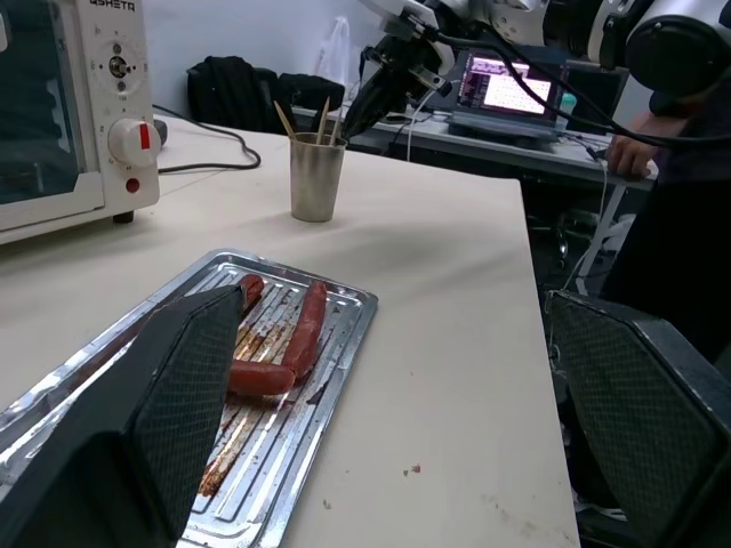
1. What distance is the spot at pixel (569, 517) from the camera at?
20.9 centimeters
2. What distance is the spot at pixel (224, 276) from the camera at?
34.7 centimeters
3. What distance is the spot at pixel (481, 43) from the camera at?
39.9 centimeters
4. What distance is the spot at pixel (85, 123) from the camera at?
33.8 centimeters
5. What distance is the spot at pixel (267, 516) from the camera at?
18.2 centimeters
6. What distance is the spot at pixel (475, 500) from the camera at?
20.9 centimeters
